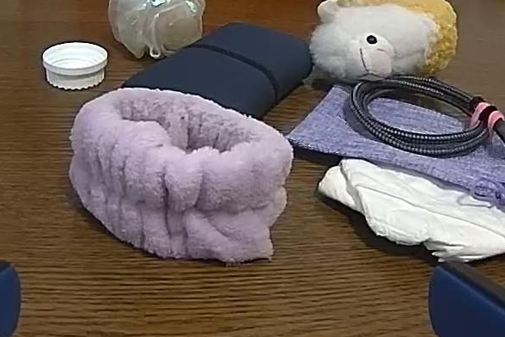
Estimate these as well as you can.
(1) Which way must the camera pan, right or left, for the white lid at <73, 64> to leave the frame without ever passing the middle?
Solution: right
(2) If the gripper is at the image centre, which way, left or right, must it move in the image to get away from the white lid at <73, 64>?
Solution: right
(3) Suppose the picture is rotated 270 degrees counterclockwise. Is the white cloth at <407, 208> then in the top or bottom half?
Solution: bottom
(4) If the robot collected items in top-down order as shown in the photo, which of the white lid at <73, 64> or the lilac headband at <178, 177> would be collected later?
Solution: the lilac headband
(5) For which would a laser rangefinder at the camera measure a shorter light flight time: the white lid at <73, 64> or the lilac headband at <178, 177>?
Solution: the lilac headband
